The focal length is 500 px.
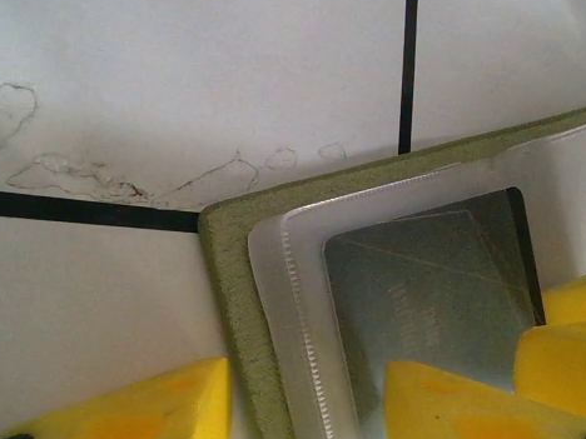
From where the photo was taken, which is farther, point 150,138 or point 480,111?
point 480,111

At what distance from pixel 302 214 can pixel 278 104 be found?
0.025m

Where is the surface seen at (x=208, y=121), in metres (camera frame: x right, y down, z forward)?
(-0.016, -0.019, 0.096)

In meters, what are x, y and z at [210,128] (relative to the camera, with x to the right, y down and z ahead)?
(-0.016, -0.018, 0.096)

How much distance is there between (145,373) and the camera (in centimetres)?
8.9

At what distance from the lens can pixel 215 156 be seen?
0.316ft

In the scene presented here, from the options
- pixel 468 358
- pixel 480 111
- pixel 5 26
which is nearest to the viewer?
pixel 5 26

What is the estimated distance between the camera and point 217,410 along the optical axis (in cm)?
8.2

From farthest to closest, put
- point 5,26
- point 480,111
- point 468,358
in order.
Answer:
point 480,111
point 468,358
point 5,26

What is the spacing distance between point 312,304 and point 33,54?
0.065 m

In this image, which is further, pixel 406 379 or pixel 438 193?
pixel 438 193

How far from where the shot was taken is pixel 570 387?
87 millimetres

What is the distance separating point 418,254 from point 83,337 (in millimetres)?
66

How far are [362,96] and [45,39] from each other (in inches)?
2.60

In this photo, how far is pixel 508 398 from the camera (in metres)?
0.075

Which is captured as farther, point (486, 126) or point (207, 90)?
point (486, 126)

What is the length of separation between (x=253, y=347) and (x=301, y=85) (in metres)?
0.055

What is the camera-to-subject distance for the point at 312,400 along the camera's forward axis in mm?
95

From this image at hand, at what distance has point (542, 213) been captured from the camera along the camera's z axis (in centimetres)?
13.2

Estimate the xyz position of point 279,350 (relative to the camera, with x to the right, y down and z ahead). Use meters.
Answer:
(-0.002, 0.025, 0.093)

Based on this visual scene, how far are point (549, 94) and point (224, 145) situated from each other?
10.8 cm

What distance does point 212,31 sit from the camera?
9.6cm

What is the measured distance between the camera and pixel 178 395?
77 mm
